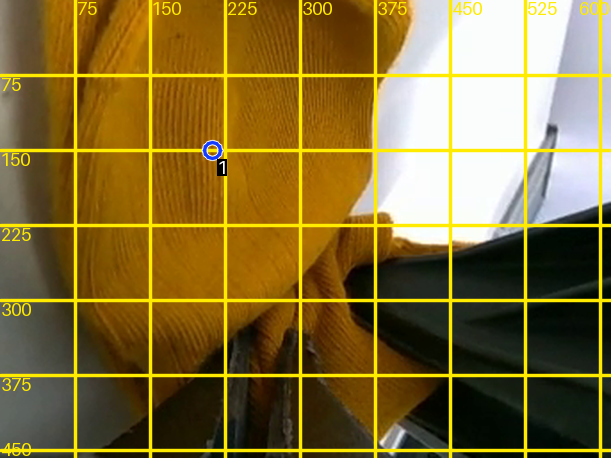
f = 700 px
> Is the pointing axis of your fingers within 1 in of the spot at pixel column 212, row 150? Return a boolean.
false
